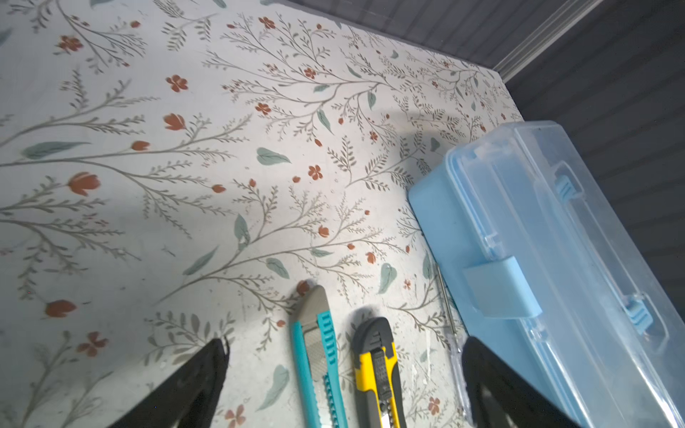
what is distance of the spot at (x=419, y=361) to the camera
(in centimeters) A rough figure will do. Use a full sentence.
In camera coordinates, the spot at (x=419, y=361) has a depth of 23 cm.
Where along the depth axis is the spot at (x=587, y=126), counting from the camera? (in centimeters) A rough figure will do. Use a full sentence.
The spot at (x=587, y=126) is at a depth of 56 cm.
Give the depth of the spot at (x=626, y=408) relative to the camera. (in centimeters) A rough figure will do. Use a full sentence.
The camera depth at the spot at (x=626, y=408) is 19 cm.
